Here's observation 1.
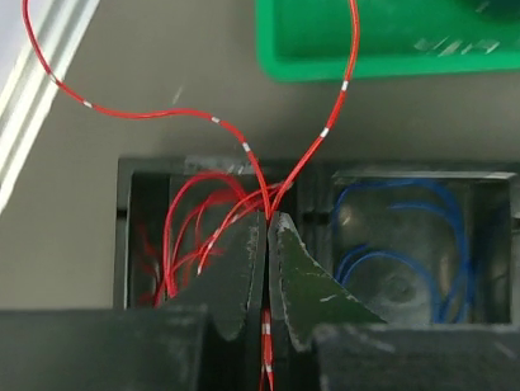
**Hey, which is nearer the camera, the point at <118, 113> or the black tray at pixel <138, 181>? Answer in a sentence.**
The nearer one is the black tray at pixel <138, 181>.

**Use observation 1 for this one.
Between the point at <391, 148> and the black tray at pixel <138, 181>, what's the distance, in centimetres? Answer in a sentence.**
I'd say 18.0 centimetres.

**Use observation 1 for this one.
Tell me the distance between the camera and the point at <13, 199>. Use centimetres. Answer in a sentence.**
The camera is 39.4 centimetres from the point at <13, 199>.

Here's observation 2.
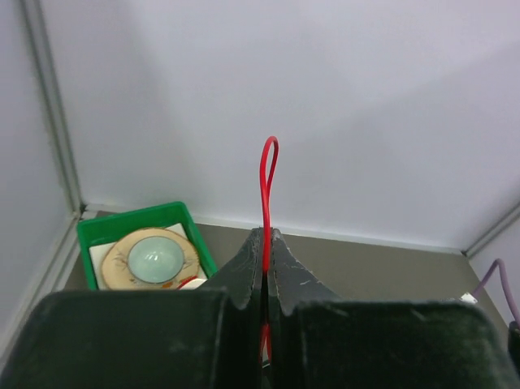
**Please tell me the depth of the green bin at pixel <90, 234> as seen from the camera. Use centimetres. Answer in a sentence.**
It's 71.3 centimetres away.

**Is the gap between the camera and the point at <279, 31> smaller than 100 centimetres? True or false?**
true

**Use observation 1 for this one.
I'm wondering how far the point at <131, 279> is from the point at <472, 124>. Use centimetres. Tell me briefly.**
About 25.9 centimetres.

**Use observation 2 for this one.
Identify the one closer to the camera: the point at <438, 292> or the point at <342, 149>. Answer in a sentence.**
The nearer one is the point at <342, 149>.

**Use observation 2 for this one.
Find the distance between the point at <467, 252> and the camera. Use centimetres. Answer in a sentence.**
Its depth is about 105.6 centimetres.

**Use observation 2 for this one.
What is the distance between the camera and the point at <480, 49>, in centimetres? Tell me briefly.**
Around 61.1 centimetres.

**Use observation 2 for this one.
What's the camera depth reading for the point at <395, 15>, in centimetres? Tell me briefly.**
56.4 centimetres, roughly.

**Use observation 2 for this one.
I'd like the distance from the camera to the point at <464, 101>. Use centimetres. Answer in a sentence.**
I'd estimate 68.6 centimetres.

